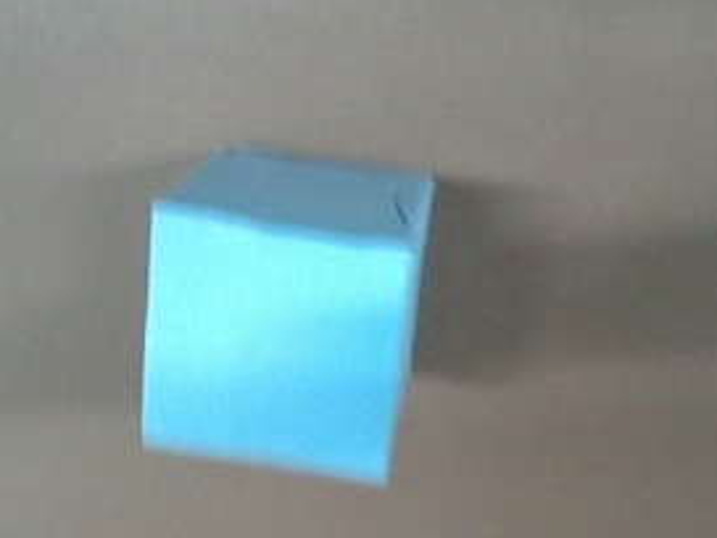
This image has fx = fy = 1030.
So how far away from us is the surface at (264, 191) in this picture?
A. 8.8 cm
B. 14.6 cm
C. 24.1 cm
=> C. 24.1 cm
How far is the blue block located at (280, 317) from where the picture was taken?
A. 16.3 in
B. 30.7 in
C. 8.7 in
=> C. 8.7 in
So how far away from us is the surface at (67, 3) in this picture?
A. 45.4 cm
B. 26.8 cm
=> B. 26.8 cm
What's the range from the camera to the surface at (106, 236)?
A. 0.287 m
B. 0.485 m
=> A. 0.287 m
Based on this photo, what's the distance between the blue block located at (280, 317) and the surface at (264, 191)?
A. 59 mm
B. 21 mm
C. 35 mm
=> C. 35 mm
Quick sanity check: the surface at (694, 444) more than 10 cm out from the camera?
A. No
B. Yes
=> B. Yes
